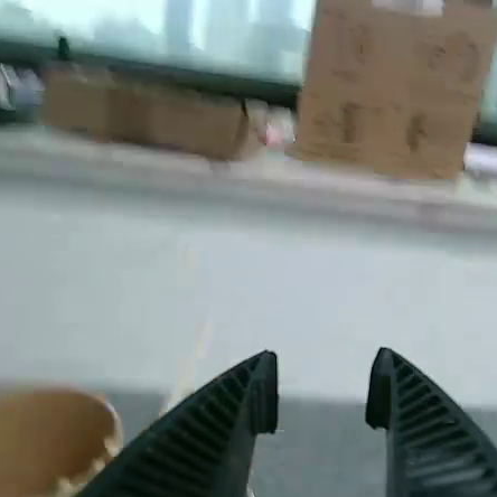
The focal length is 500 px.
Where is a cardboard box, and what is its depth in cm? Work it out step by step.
Position in the image: (403, 84)
Edge pixels: (307, 62), (482, 96)
Size in pixels = √((482 − 307)² + (96 − 62)²) = 178 px
Physical size ≈ 16.7 cm
Depth = focal length × physical size ÷ size in pixels = 500 × 16.7 ÷ 178 = 46.9 cm
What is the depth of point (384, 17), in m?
0.45
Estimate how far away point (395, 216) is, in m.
0.49
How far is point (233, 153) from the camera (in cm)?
43.9
